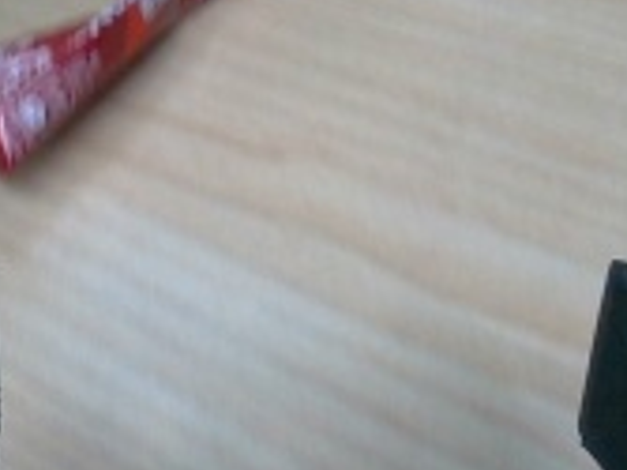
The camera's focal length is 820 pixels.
The depth of the spot at (110,246) minus the depth of the spot at (396,464) comes out to 0.9 inches.
The distance of the spot at (339,189) from the spot at (625,182) is about 2.3 inches.
Along the camera's viewing axis, the spot at (204,253) is 6.2 inches out.
The straight-line distance between the spot at (110,246) and the spot at (204,253) is 0.7 inches.
Between the spot at (197,302) and the spot at (444,31), the one closer to the camera is the spot at (197,302).
The range from the camera to the spot at (339,189) is 6.7 inches.
The picture puts the spot at (625,182) at a depth of 7.0 inches.
Between the spot at (396,464) and the spot at (444,31), the distance is 4.4 inches.
